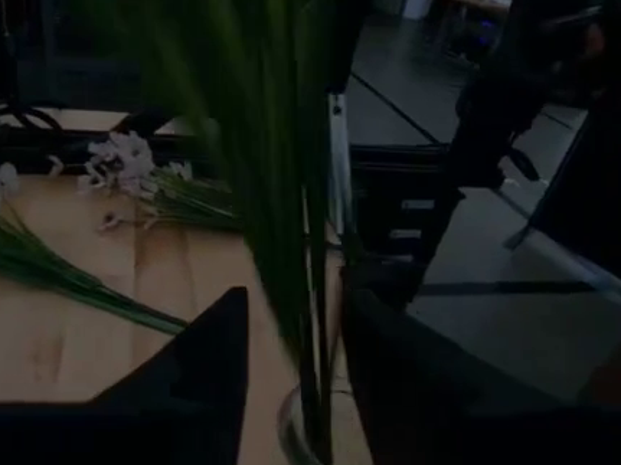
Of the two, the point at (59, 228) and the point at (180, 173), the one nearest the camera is the point at (59, 228).
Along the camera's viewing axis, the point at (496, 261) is 2.280 m out.
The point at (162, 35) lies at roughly 0.084 m from the camera.
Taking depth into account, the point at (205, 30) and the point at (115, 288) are 0.306 m apart.
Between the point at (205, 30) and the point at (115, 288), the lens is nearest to the point at (205, 30).
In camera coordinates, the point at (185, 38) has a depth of 0.084 m.
